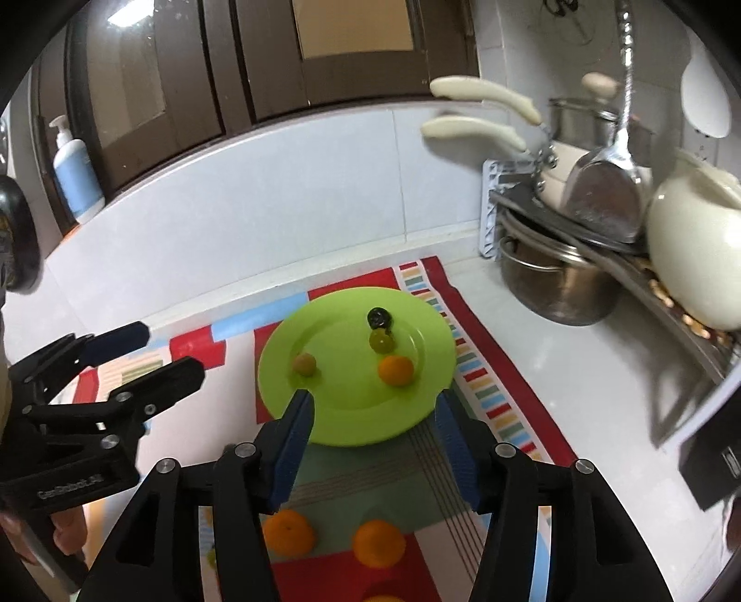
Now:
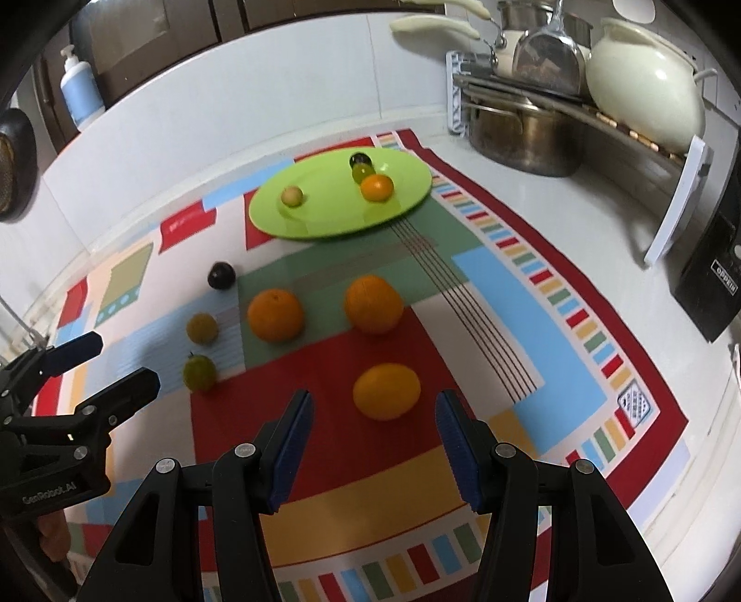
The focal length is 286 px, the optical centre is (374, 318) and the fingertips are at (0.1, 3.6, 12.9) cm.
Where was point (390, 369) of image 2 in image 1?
[384, 598]
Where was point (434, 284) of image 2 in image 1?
[440, 509]
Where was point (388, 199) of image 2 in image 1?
[407, 387]
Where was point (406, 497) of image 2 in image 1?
out of view
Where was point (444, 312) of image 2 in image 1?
[446, 547]
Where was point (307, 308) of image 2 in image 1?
[318, 521]
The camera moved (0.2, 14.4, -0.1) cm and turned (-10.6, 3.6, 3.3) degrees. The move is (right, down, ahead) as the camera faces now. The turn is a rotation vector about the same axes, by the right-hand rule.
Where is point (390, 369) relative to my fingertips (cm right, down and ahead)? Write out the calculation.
In image 1: (384, 598)
Lens distortion: too large to triangulate
Depth ≈ 15.7 cm
Right of the camera = (x − centre x) × depth / focal length = (390 − 374) × 15.7 / 286 = 0.9 cm
Down from the camera = (y − centre y) × depth / focal length = (369 − 318) × 15.7 / 286 = 2.8 cm
From the fingertips = (right, down, depth) − fingertips = (0.9, 2.8, 15.7) − (0.1, 3.6, 12.9) = (0.8, -0.8, 2.8) cm
Between the fingers? no
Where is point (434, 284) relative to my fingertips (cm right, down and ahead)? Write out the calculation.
In image 1: (440, 509)
Lens distortion: too large to triangulate
Depth ≈ 22.5 cm
Right of the camera = (x − centre x) × depth / focal length = (434 − 374) × 22.5 / 286 = 4.7 cm
Down from the camera = (y − centre y) × depth / focal length = (284 − 318) × 22.5 / 286 = -2.7 cm
From the fingertips = (right, down, depth) − fingertips = (4.7, -2.7, 22.5) − (0.1, 3.6, 12.9) = (4.6, -6.3, 9.6) cm
Between the fingers? no
